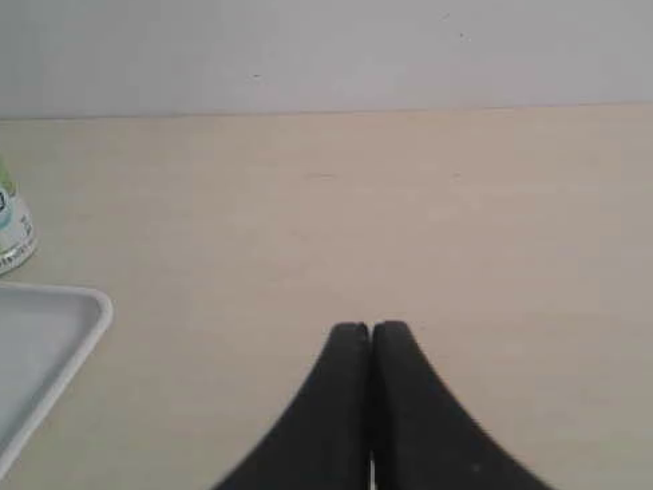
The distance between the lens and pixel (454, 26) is 630 mm.
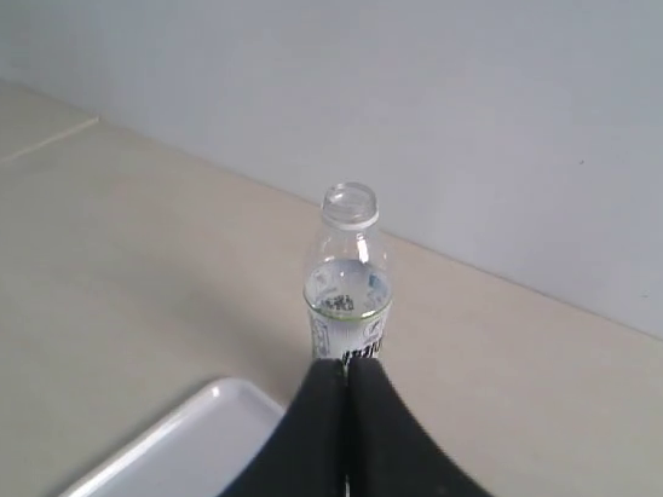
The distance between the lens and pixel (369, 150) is 710 mm.
